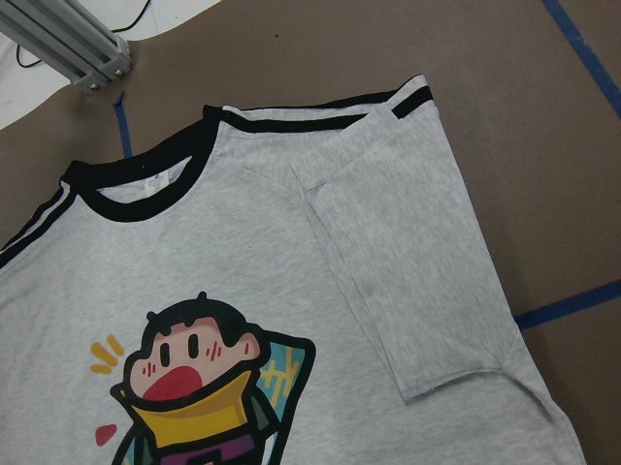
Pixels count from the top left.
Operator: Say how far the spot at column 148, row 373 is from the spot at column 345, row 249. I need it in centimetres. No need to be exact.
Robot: 20cm
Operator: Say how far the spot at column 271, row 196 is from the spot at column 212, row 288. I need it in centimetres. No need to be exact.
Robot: 9cm
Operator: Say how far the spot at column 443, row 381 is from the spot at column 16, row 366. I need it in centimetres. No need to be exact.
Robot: 40cm
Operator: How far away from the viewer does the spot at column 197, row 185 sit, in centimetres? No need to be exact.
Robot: 42cm
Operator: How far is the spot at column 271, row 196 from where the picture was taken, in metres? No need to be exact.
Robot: 0.39m
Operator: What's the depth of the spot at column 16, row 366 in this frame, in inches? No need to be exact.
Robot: 17in
